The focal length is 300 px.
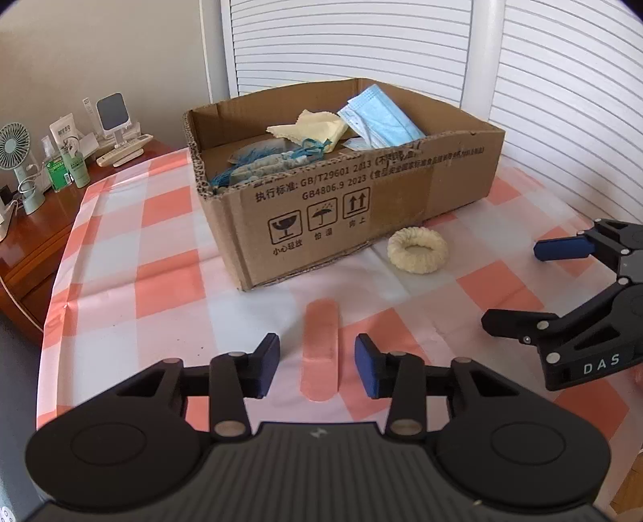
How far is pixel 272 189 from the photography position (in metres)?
0.152

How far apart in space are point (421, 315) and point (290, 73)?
2.364 feet

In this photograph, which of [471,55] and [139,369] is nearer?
[139,369]

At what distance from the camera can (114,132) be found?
488 mm

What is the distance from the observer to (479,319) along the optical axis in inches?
6.96

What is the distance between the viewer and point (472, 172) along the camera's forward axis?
22.3 cm

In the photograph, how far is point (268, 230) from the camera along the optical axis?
17.0cm

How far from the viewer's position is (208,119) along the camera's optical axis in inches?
12.55

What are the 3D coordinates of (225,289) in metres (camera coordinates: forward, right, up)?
(0.202, -0.064, -0.013)

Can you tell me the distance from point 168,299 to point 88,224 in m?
0.178

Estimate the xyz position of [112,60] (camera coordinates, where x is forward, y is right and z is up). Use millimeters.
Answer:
(521, -567, 581)

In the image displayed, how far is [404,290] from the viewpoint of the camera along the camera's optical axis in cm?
19.7

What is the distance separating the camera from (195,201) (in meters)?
0.280

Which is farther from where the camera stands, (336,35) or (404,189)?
(336,35)

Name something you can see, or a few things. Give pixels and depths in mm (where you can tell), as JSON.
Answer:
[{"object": "wooden side table", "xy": [36, 240]}, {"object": "cream scrunchie", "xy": [418, 249], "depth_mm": 218}, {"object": "small fan", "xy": [15, 148]}, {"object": "yellow cloth", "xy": [309, 126], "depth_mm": 306}, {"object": "flat pink plaster strip", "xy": [320, 349], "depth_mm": 166}, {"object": "checked tablecloth", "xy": [160, 281], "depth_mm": 207}]

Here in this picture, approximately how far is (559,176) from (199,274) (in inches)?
19.88

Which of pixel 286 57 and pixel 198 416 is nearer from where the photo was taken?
pixel 198 416

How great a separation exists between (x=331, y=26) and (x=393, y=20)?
154 mm
